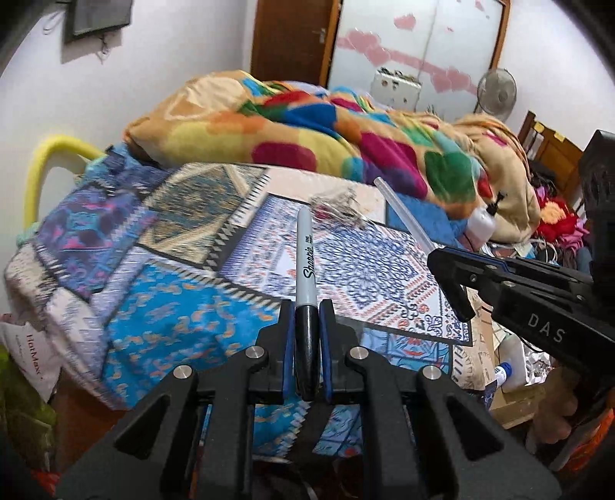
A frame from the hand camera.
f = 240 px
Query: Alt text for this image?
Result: A wrist-camera view of a gripper over a bed with a patchwork-style cover and a heaped colourful blanket.
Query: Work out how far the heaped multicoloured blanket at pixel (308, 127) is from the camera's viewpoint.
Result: 503 mm
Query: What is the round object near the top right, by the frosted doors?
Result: It is a fan with a round grille.
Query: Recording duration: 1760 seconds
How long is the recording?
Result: The recording is 1760 seconds long.
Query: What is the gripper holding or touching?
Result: A grey and black Sharpie marker
